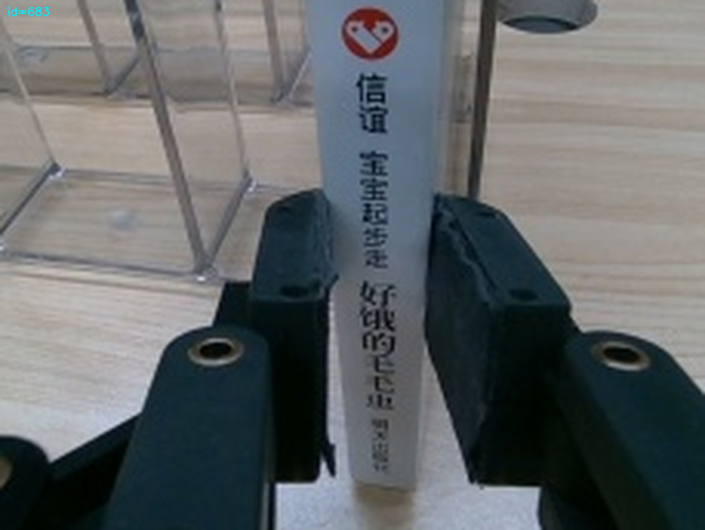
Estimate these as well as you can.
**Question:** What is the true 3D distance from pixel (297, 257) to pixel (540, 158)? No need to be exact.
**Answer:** about 18 centimetres

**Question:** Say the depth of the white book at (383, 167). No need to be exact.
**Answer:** about 9 centimetres

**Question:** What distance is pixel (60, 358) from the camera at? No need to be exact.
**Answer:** about 20 centimetres

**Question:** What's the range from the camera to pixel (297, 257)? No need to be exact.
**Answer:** about 9 centimetres

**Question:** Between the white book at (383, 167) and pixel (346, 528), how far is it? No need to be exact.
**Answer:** about 11 centimetres

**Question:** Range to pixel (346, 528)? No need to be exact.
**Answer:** about 16 centimetres

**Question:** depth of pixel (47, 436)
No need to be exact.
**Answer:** about 18 centimetres

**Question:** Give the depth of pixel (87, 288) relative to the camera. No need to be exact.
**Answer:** about 22 centimetres

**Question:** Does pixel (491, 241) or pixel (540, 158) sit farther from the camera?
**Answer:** pixel (540, 158)

